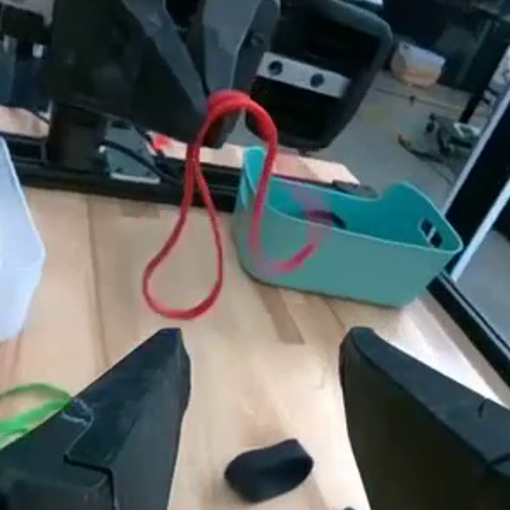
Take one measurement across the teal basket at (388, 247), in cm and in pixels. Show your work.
True size ~ 19.3 cm
Edge pixels: (237, 210), (448, 260)
Size in pixels = sqrt((448 - 237)**2 + (260 - 210)**2) = 217 px
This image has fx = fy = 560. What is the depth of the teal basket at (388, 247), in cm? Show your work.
Depth = focal length * true size / size in pixels = 560 * 19.3 / 217 = 49.8 cm
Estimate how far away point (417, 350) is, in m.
0.49
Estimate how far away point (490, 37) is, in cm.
434.0
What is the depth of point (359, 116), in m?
3.84
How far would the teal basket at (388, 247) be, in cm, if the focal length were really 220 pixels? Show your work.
Depth = focal length * true size / size in pixels = 220 * 19.3 / 217 = 19.6 cm
